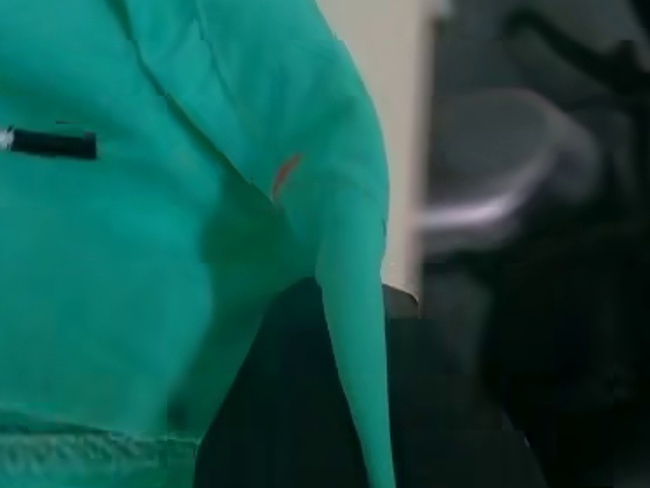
nearer of the spot at pixel [300, 328] and the spot at pixel [182, 6]	spot at pixel [300, 328]
the spot at pixel [74, 319] depth from viewpoint (centimeters)	10.0
the spot at pixel [129, 422] depth from viewpoint (centimeters)	9.4
camera range to the spot at pixel [88, 406] (centimeters)	9.5
the spot at pixel [98, 154] observed depth (centimeters)	10.8
the spot at pixel [131, 386] observed depth (centimeters)	9.5
